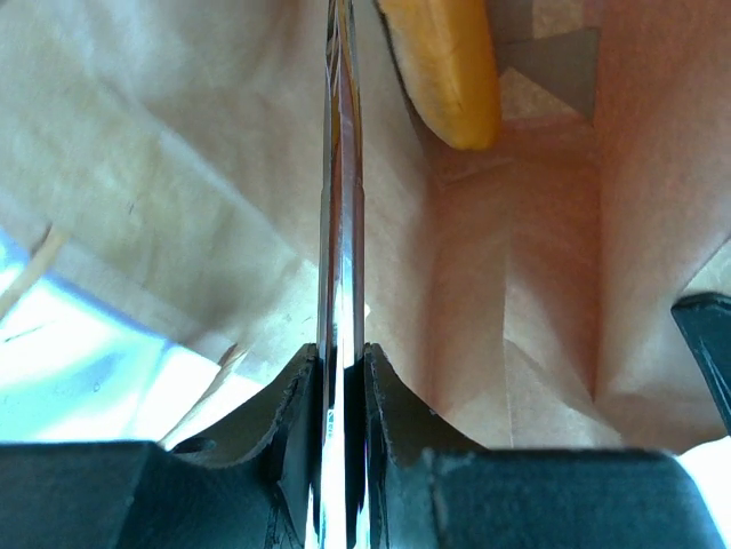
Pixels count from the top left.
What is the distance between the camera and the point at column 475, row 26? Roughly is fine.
around 9in
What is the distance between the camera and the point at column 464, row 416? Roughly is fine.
around 8in
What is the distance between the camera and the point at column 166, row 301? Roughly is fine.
around 6in
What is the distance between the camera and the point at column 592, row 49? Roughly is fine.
around 10in
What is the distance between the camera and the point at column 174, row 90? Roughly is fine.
around 6in
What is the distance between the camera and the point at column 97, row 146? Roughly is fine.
around 5in
